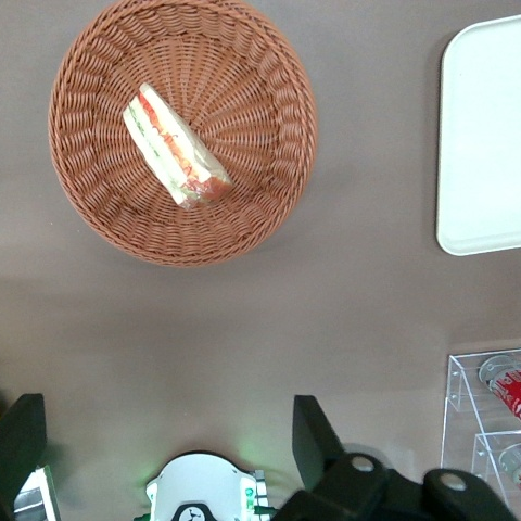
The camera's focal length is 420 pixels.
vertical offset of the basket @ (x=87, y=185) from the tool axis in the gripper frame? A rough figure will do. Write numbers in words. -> nine centimetres up
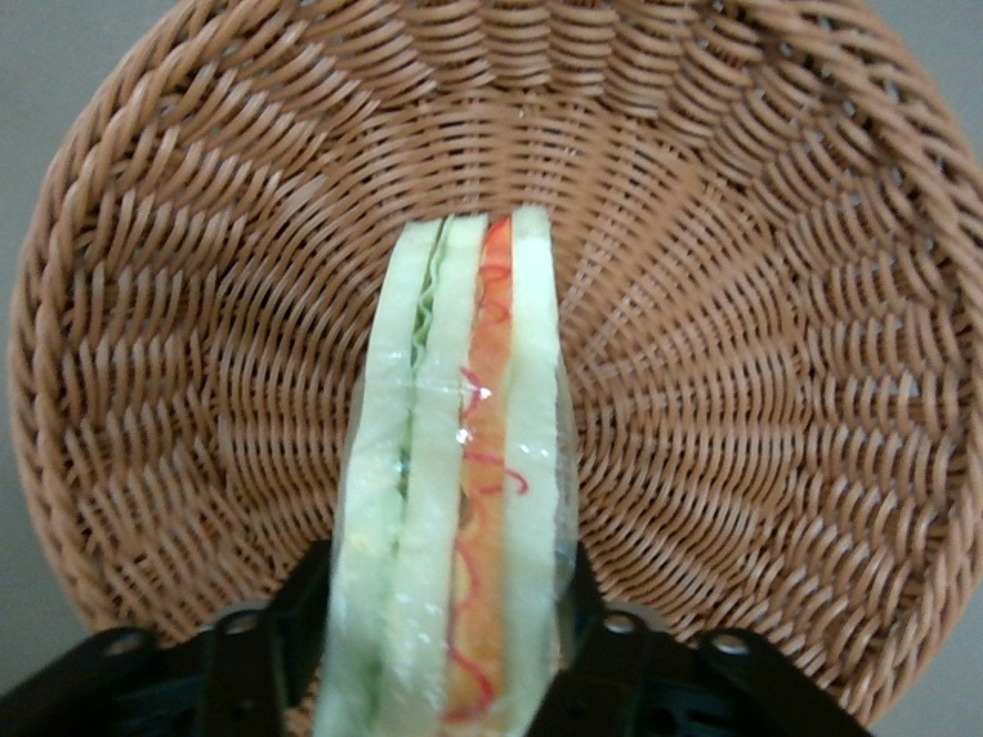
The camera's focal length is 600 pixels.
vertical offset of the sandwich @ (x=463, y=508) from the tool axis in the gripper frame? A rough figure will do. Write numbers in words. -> three centimetres up
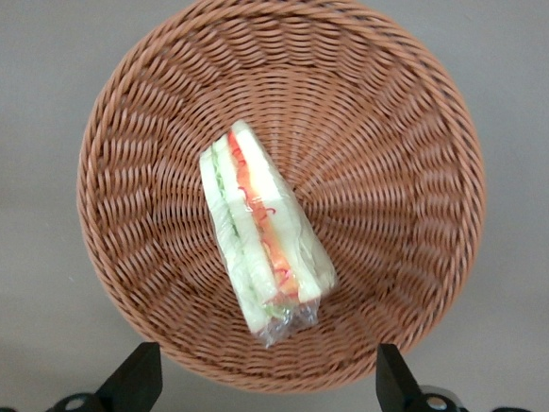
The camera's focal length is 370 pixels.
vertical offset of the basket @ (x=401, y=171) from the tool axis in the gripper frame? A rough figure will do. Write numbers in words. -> eight centimetres up
